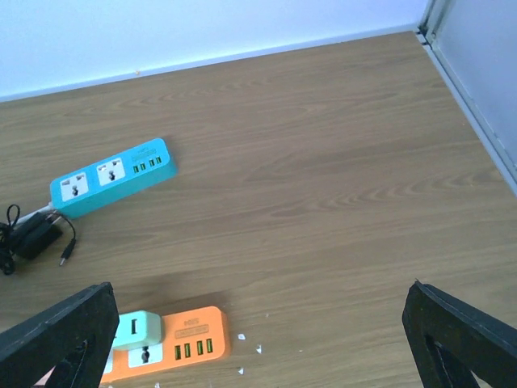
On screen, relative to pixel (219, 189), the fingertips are lower.
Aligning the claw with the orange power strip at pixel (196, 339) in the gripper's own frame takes 62 mm left and 189 mm down.
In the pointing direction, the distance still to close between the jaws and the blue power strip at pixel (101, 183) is 298 mm.
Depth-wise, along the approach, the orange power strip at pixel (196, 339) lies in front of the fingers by 142 mm.
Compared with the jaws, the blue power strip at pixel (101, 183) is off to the left.
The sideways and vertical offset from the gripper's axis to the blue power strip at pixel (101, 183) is 204 mm left and 94 mm down.
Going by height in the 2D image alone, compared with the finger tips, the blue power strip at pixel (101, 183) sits higher.
